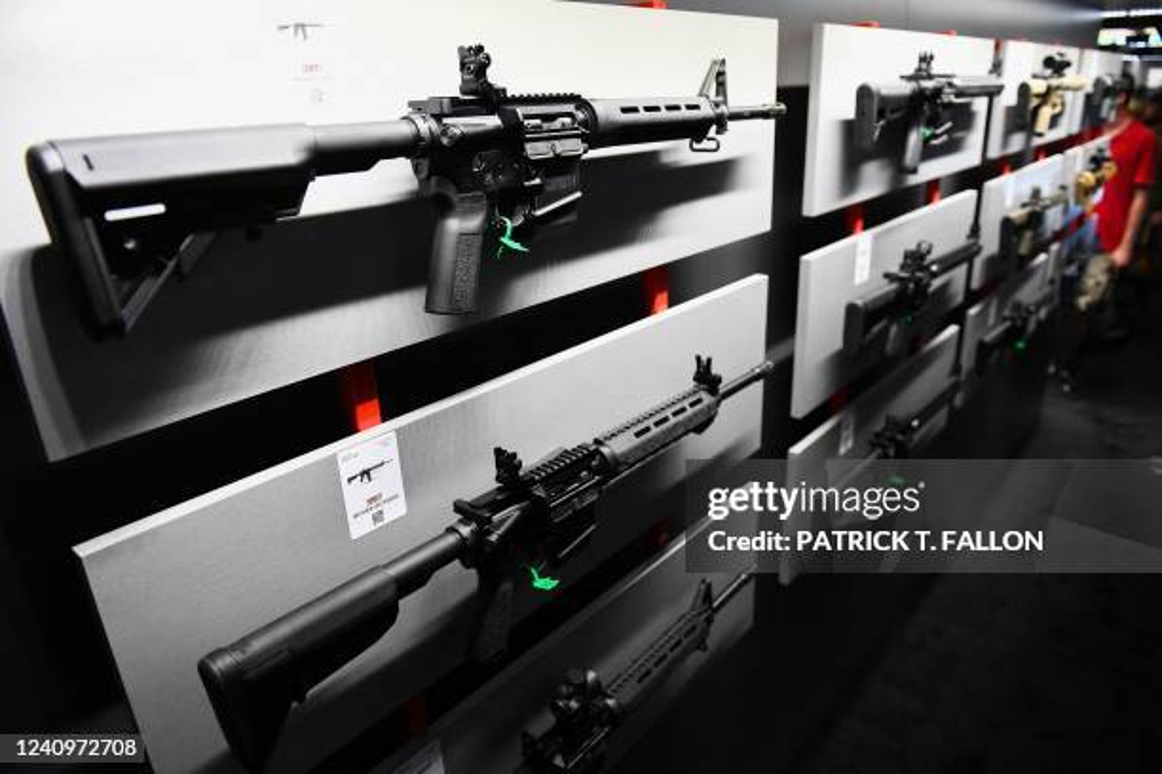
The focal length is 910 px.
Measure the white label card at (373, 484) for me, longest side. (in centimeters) 11.9 centimeters
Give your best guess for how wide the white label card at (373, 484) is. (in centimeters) 7.6 centimeters
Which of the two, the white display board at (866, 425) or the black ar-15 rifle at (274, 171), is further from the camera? The white display board
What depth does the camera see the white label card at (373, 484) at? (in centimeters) 113.8 centimeters
